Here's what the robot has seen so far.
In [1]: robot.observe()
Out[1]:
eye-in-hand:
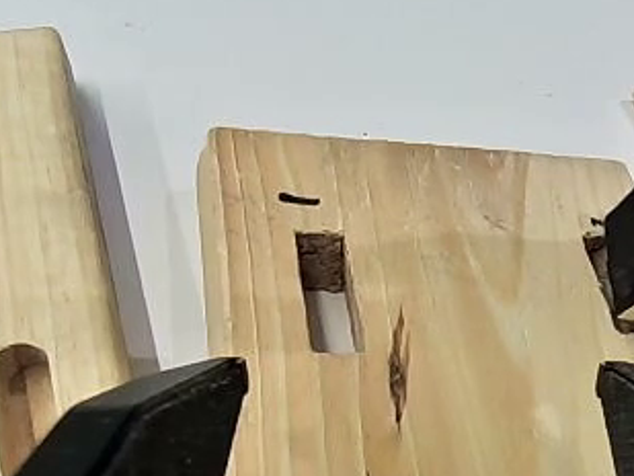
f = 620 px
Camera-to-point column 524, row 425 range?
Its depth is about 145 millimetres.
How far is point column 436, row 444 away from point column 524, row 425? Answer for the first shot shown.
About 25 millimetres apart.
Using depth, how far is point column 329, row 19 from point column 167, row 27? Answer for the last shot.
approx 61 millimetres
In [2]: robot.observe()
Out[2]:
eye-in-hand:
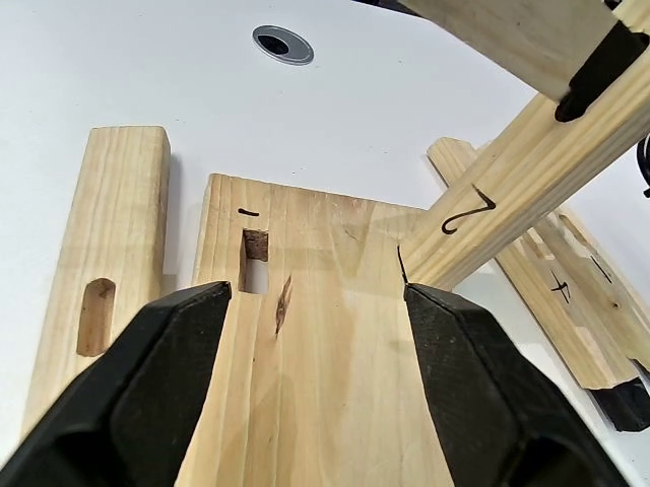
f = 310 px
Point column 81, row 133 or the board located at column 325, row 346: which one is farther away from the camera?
I'd go with point column 81, row 133.
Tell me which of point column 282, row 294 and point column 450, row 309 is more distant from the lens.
Point column 282, row 294 is further.
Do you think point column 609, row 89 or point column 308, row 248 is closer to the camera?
Point column 609, row 89, by the look of it.
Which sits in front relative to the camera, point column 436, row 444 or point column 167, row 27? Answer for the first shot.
Point column 436, row 444 is closer to the camera.
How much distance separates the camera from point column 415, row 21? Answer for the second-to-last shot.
About 273 millimetres.
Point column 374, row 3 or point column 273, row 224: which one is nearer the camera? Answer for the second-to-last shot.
Point column 273, row 224.
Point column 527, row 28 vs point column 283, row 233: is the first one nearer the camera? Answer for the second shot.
Yep
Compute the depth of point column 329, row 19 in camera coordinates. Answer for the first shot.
Around 261 millimetres.
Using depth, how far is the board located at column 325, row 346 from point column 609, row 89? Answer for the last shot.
My estimate is 142 millimetres.
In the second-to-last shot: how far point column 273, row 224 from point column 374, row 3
145 millimetres or so.
